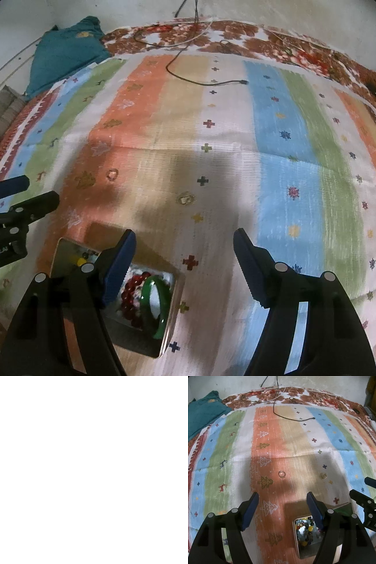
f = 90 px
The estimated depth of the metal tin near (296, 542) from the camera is 15.0 cm.
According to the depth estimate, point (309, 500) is 10.4 cm from the camera.
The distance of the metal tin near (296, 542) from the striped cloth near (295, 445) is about 29.1 cm.
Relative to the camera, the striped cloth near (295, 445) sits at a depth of 29.8 cm.
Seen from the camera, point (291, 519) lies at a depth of 19.0 cm.
